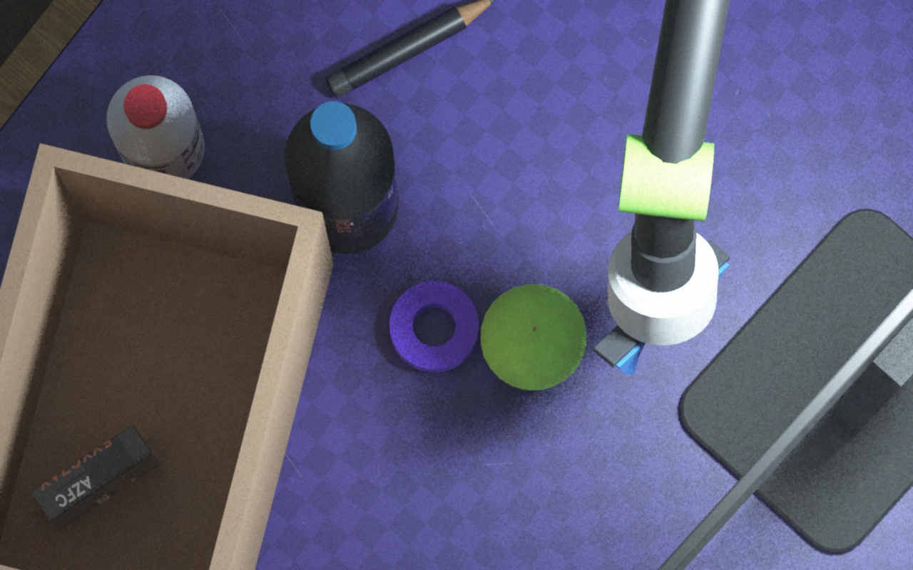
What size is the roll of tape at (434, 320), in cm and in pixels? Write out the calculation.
Real span ~ 6.7 cm
Edge pixels: (434, 281), (434, 372)
Span in pixels = 372 - 281 = 91 px
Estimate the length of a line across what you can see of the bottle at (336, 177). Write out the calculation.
Real span ~ 7.4 cm
Edge pixels: (289, 183), (395, 171)
Span in pixels = sqrt((395 - 289)**2 + (183 - 171)**2) = 107 px
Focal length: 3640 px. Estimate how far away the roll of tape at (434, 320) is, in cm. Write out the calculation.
Distance from the camera = focal length * real span / span in pixels = 3640 * 6.7 / 91 = 268.0 cm
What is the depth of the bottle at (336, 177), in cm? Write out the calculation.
Distance from the camera = focal length * real span / span in pixels = 3640 * 7.4 / 107 = 251.7 cm
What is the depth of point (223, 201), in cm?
249.5
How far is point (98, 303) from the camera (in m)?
2.70
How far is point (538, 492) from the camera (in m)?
2.68
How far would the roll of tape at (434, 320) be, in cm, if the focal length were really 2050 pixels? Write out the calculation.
Distance from the camera = focal length * real span / span in pixels = 2050 * 6.7 / 91 = 150.9 cm
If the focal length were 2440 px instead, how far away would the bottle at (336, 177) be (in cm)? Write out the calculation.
Distance from the camera = focal length * real span / span in pixels = 2440 * 7.4 / 107 = 168.7 cm
